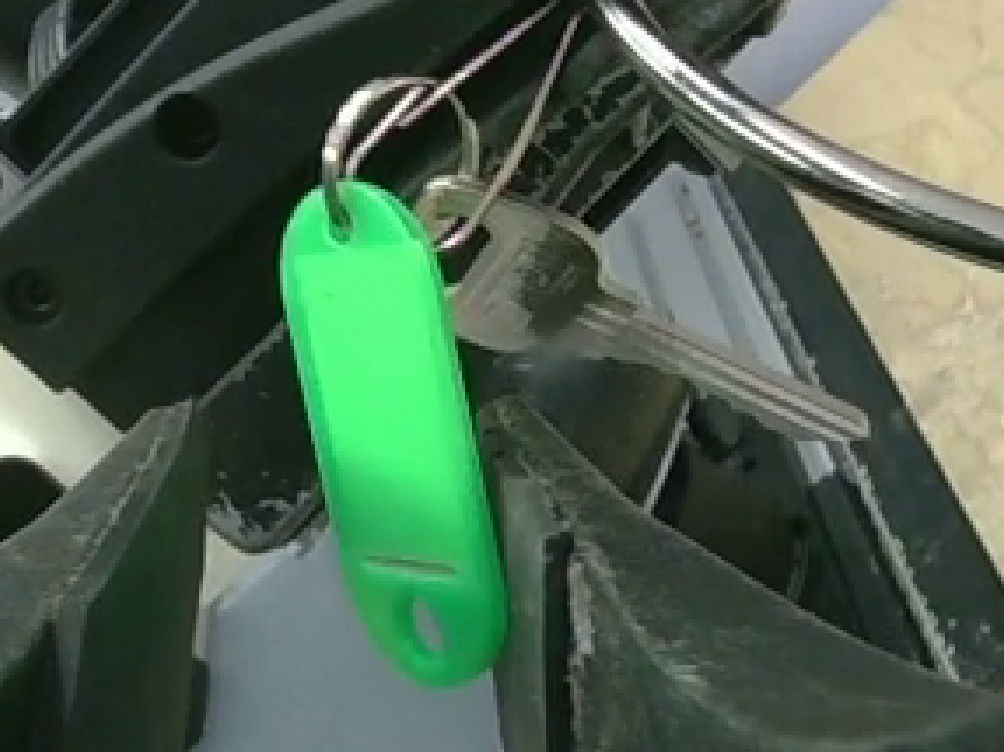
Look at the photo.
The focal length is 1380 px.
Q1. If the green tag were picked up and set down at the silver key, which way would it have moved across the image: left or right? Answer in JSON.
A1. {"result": "right"}

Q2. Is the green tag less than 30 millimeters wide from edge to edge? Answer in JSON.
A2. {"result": true}

